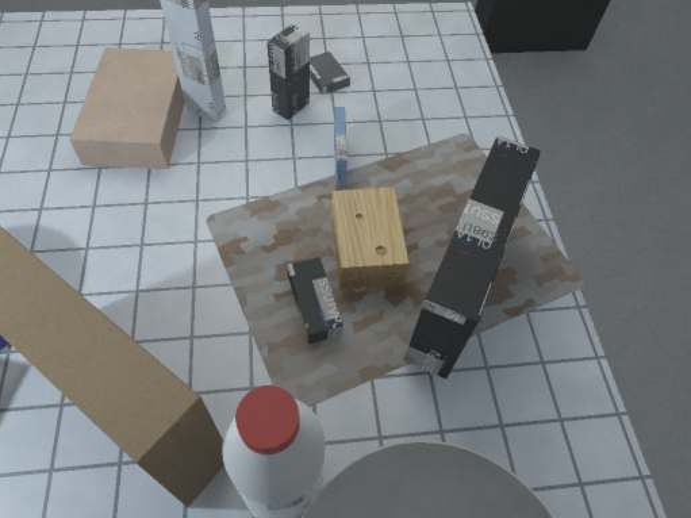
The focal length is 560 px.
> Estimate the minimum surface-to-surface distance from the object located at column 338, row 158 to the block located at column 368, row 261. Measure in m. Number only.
0.031
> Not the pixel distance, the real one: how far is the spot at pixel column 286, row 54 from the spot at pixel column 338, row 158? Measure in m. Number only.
0.117
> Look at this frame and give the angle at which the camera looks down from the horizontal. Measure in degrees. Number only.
57
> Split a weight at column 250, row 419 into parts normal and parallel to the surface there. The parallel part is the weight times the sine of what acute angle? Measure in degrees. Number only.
0
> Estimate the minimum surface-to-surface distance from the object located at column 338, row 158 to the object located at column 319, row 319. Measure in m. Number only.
0.095
